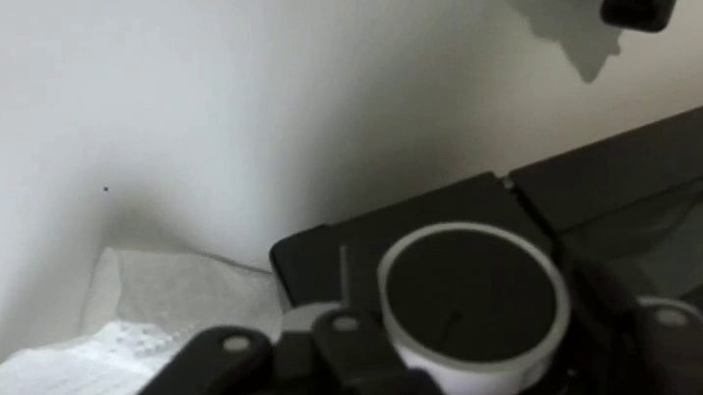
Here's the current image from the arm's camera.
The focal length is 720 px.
the bottom switch located at [470, 292] camera depth: 0.16 meters
real distance the spot at pixel [180, 34] to the bottom switch located at [470, 292]: 0.09 meters
closer one (the spot at pixel [65, 91], the spot at pixel [429, 352]): the spot at pixel [429, 352]
the spot at pixel [180, 34] distance to camera: 0.18 meters
